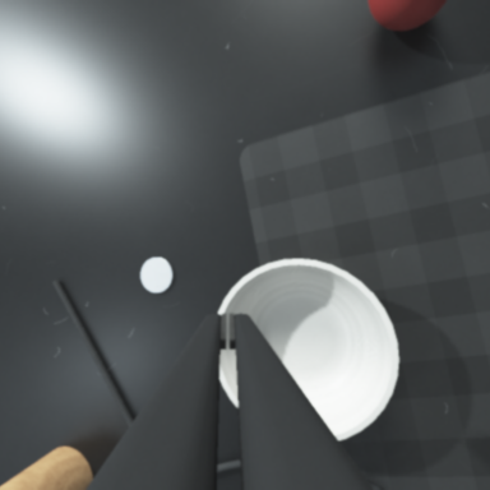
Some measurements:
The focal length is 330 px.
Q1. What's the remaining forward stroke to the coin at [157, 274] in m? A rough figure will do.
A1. 0.10

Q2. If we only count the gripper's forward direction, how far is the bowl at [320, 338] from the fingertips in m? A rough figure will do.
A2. 0.06

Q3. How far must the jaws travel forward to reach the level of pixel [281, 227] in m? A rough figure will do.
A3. 0.09

